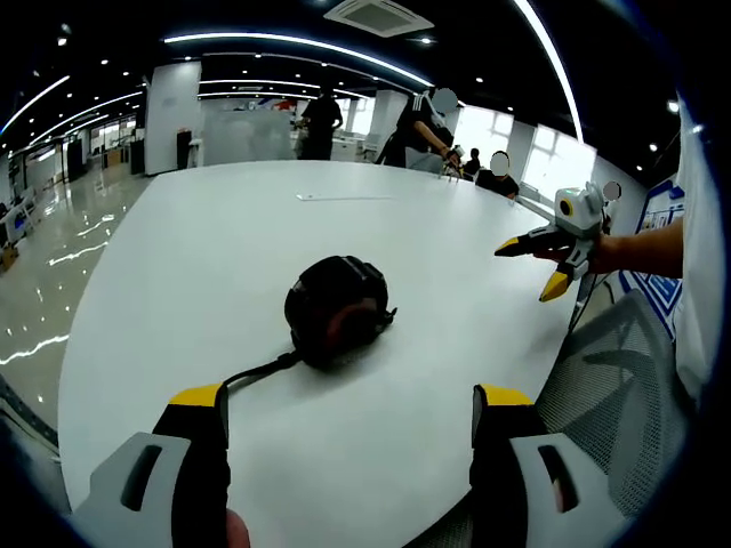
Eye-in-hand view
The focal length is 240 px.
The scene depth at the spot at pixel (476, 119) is 458.6 centimeters.
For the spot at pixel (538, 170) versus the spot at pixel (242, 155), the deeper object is the spot at pixel (538, 170).
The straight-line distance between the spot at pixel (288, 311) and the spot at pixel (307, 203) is 40.8 centimeters.
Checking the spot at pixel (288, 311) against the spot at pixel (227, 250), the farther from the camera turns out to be the spot at pixel (227, 250).
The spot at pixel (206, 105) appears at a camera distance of 388.9 centimeters.
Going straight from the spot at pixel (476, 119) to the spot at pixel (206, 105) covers 673.0 centimeters.
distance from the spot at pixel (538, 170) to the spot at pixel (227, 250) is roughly 592.3 centimeters
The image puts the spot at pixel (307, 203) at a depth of 53.1 centimeters.
